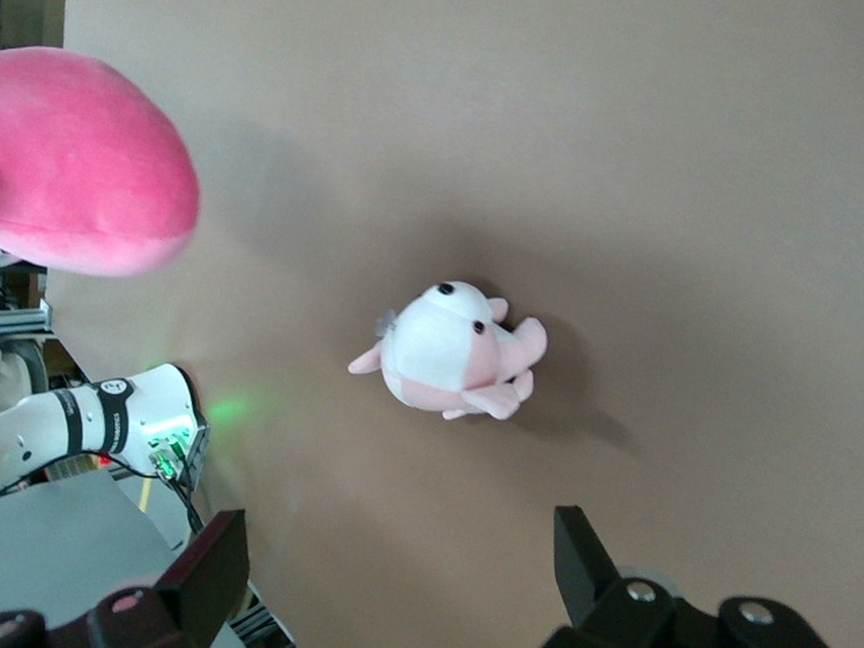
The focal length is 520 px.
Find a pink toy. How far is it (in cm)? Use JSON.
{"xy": [446, 357], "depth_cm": 42.3}
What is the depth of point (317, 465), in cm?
76.1
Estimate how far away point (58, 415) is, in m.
0.778
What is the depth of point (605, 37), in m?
0.468
